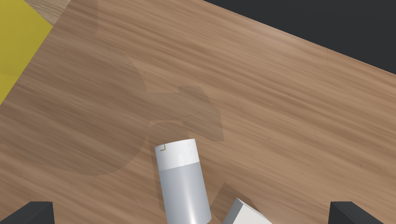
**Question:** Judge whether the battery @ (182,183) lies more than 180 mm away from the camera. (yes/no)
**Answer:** no

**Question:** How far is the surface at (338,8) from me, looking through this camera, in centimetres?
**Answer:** Depth: 51.5 cm.

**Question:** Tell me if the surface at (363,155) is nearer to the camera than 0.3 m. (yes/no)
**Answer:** yes

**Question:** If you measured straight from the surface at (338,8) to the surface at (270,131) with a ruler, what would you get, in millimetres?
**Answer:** My estimate is 529 mm.

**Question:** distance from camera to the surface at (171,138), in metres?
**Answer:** It's 0.180 m away.

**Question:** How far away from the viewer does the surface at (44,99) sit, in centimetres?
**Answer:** I'd say 18.6 cm.

